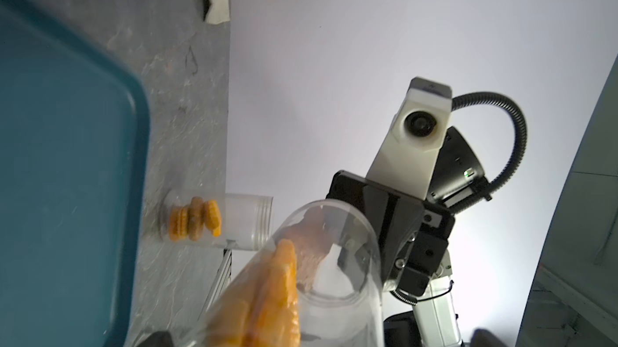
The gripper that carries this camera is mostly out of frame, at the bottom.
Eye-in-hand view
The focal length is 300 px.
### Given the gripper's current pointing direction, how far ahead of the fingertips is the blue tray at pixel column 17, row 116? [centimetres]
7.8 centimetres

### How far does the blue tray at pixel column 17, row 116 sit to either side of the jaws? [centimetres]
Left 14.3 centimetres

